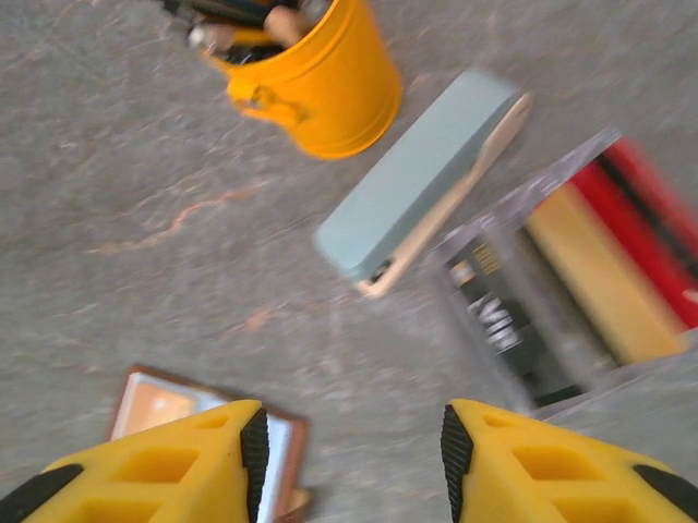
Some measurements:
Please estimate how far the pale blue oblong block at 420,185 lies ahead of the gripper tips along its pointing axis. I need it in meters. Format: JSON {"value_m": 0.152}
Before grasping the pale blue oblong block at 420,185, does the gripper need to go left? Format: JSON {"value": false}
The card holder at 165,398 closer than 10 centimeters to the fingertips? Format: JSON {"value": false}
